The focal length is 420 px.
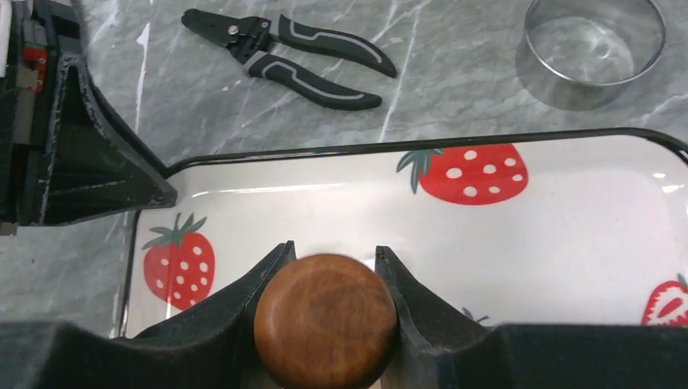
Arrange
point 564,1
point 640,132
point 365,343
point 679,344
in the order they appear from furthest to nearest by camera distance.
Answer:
point 564,1 → point 640,132 → point 365,343 → point 679,344

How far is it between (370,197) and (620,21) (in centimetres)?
21.2

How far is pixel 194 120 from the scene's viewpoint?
12.42 inches

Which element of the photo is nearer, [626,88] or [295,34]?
[626,88]

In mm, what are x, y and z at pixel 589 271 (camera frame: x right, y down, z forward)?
(144, 46, 244)

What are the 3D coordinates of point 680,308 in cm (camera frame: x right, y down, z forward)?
(19.0, 6.4, 23.0)

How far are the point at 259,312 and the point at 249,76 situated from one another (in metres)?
0.265

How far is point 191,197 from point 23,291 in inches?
5.22

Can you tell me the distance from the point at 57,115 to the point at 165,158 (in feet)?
0.374

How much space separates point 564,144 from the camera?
0.862ft

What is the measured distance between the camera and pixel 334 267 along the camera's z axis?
0.089 m

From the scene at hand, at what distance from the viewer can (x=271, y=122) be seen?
30.6 cm

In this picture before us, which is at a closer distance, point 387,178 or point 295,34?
point 387,178

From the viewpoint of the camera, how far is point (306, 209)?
0.915 feet

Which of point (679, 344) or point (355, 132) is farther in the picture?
point (355, 132)

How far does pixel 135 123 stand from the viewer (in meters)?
0.322

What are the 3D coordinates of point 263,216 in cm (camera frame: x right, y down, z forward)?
(-5.4, 1.5, 28.1)

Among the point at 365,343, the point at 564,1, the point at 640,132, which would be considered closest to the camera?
the point at 365,343

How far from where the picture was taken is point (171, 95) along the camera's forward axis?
325 mm

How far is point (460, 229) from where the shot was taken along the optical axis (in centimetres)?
26.1

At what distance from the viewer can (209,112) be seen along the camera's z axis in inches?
12.43

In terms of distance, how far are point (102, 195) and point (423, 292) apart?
219 millimetres

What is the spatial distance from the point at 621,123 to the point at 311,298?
27.3 cm
